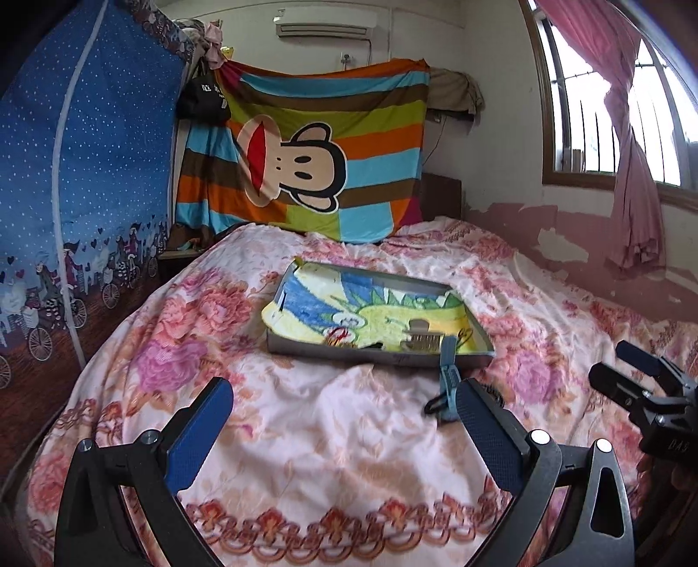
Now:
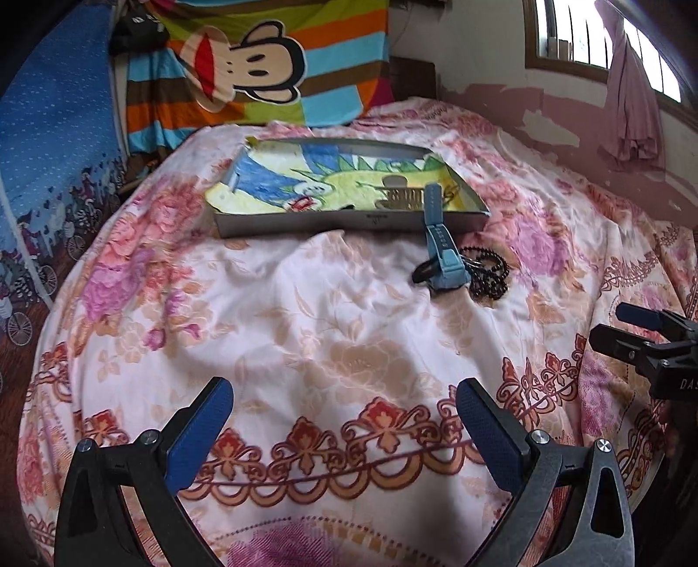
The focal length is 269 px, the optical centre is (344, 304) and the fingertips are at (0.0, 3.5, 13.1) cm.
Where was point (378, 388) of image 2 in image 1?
[393, 491]
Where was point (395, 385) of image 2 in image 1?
[405, 490]
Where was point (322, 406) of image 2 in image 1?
[352, 501]
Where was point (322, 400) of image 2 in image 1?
[353, 497]
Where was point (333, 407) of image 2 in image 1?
[361, 502]
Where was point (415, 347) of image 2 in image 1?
[421, 467]
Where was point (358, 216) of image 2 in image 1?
[386, 355]
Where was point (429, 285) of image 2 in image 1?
[437, 417]
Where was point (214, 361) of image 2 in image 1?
[265, 458]
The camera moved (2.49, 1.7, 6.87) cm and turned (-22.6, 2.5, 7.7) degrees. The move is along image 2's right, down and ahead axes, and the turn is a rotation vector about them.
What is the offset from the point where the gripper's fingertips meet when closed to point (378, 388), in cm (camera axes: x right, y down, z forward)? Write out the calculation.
In image 1: (393, 491)
Lens distortion: too large to triangulate
Estimated depth ≈ 14.1 cm
Right of the camera ≈ 1.9 cm
Down from the camera ≈ 4.6 cm
Offset = (right, down, depth) - fingertips = (1.9, 4.6, 14.1) - (0.0, 3.5, 13.1) = (1.9, 1.1, 1.0) cm
Between the fingers? maybe
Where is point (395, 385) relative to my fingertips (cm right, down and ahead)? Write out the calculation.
In image 1: (405, 490)
Lens distortion: too large to triangulate
Estimated depth ≈ 13.7 cm
Right of the camera ≈ 2.7 cm
Down from the camera ≈ 4.3 cm
Offset = (right, down, depth) - fingertips = (2.7, 4.3, 13.7) - (0.0, 3.5, 13.1) = (2.7, 0.8, 0.6) cm
Between the fingers? maybe
